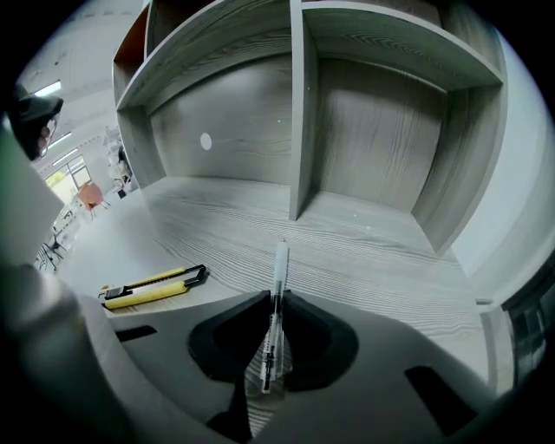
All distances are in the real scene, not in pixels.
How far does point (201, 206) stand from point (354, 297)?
11.00 inches

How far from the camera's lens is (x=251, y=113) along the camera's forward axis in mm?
231

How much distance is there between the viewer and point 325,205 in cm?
23.2

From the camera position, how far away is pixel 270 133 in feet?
0.810

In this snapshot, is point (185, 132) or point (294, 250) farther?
point (185, 132)

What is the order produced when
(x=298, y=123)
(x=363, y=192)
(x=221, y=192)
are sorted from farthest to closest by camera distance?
(x=221, y=192)
(x=363, y=192)
(x=298, y=123)

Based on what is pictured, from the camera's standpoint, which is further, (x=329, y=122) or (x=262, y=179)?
(x=262, y=179)

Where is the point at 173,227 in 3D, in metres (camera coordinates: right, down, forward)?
(-0.179, 0.004, 0.189)

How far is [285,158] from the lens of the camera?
10.66 inches

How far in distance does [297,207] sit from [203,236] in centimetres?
14.3

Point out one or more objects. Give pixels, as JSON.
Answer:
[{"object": "slim clear-barrelled pen", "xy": [278, 260]}]

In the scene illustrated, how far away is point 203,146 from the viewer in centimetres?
32.8

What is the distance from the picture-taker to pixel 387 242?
0.155 m

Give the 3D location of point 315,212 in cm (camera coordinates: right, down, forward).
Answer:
(6.3, -2.1, 21.2)

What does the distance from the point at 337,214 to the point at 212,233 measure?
7.88 inches

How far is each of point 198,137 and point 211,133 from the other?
60mm

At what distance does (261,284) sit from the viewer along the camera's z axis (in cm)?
12.0

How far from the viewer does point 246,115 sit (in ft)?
0.778
